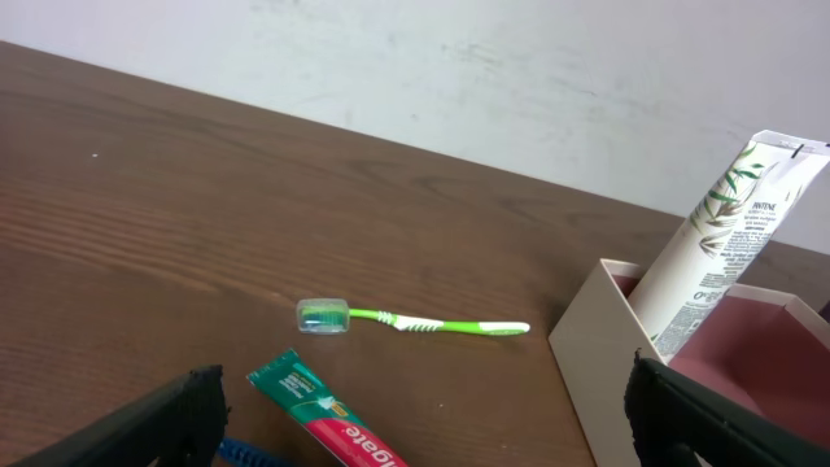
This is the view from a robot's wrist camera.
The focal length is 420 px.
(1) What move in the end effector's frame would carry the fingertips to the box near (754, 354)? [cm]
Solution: right 29.3 cm, then down 18.2 cm, then forward 21.1 cm
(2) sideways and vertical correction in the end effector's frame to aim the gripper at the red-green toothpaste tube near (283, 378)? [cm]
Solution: left 8.3 cm, then down 12.0 cm
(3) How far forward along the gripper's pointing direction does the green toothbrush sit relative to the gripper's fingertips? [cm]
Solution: about 18.0 cm
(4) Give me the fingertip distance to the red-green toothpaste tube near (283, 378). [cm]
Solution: about 19.0 cm
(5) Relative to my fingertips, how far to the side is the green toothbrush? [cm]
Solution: left 6.8 cm
